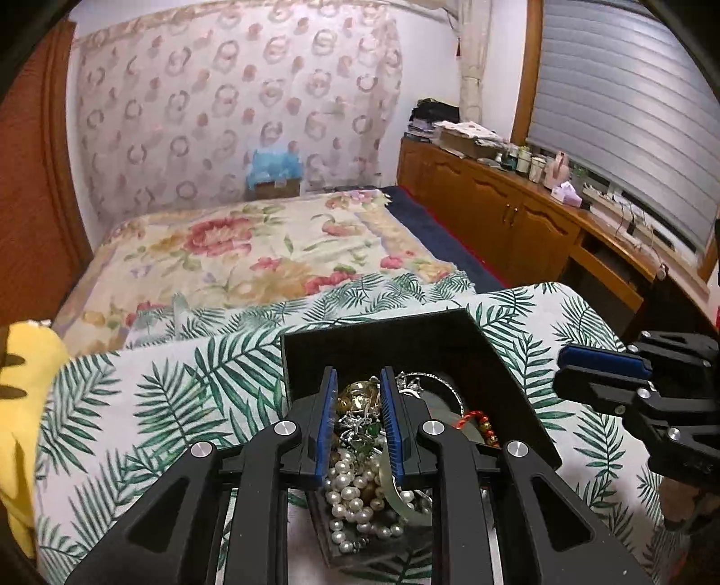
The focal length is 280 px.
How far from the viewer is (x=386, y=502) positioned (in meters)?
0.13

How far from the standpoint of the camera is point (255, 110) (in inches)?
54.33

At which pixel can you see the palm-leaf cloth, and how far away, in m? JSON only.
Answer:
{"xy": [158, 405], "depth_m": 0.160}

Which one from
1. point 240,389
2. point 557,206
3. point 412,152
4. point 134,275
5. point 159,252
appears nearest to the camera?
point 240,389

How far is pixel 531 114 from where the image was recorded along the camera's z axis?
1255 mm

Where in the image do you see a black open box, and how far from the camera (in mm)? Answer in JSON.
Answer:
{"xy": [383, 342], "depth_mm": 178}

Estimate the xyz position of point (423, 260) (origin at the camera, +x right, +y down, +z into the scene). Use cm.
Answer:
(20.9, -15.2, 89.0)

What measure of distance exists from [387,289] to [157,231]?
0.95 meters

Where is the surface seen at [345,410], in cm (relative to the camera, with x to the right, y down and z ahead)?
(-0.9, 6.5, 16.5)

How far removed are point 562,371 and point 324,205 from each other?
3.872ft

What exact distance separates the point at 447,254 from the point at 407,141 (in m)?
1.43

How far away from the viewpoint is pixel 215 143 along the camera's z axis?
1.40m

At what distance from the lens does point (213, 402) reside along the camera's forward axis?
0.564 feet

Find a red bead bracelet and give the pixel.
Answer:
(477, 416)

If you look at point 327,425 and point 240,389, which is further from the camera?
point 240,389

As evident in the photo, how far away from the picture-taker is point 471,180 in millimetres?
1412

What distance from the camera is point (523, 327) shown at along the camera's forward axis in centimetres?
26.3

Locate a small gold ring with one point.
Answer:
(356, 396)

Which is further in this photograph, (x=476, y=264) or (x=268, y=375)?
(x=476, y=264)

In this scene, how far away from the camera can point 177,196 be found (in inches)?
58.51

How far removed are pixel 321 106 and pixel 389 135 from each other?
23.25 inches

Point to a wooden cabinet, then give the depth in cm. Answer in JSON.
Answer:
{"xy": [518, 216], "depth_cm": 119.5}

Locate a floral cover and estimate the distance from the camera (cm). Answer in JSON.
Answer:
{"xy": [248, 252], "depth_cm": 83.7}
